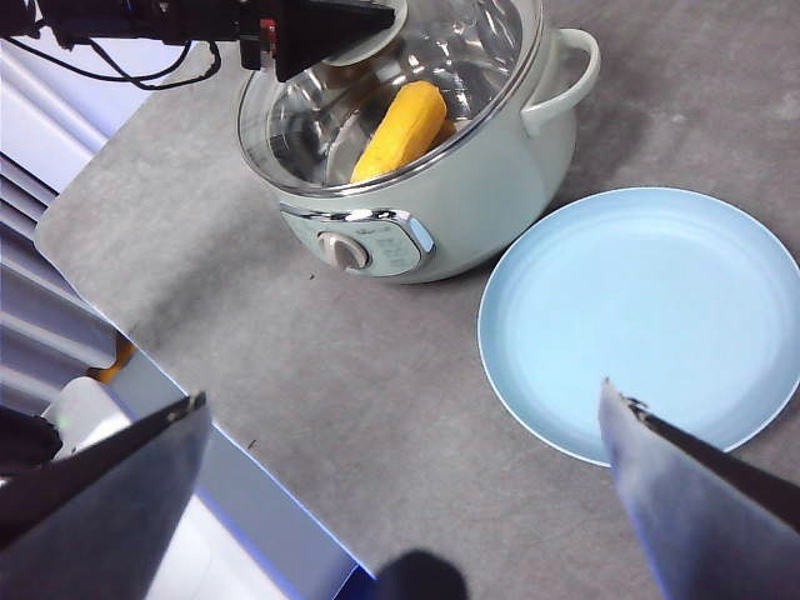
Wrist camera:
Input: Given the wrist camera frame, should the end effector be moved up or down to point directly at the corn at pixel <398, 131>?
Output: up
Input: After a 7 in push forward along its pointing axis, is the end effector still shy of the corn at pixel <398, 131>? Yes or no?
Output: yes
